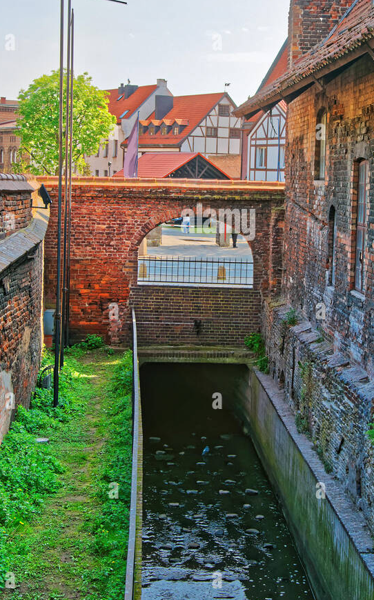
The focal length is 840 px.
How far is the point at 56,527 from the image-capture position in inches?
333

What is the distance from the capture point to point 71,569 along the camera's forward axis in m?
7.55

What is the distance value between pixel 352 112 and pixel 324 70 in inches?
41.4

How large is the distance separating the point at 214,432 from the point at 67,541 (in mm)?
9057

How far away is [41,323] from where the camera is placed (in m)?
14.4

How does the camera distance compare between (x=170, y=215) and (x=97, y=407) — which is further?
(x=170, y=215)

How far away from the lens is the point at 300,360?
512 inches

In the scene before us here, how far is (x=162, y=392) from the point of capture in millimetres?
19271

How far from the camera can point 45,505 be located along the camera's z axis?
893 centimetres

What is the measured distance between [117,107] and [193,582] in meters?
58.3

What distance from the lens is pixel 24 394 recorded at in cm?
1169

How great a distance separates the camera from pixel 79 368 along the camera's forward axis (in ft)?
54.0

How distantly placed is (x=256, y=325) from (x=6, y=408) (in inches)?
367

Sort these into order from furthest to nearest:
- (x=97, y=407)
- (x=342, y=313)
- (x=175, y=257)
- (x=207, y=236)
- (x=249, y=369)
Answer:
(x=207, y=236), (x=175, y=257), (x=249, y=369), (x=97, y=407), (x=342, y=313)

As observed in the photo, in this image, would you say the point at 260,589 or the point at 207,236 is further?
the point at 207,236

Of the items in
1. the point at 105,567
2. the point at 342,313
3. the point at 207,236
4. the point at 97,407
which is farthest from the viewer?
the point at 207,236

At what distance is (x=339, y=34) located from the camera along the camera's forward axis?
40.9ft

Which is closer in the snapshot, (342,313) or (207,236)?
(342,313)

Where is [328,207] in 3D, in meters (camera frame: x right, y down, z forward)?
(2.14, -1.39, 12.50)

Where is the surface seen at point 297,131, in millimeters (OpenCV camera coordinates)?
(2052, -3147, 15411)

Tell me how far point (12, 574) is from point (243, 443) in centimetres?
955

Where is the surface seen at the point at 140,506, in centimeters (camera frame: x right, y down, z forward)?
(-43, 193, 799)

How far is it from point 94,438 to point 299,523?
2.98 meters
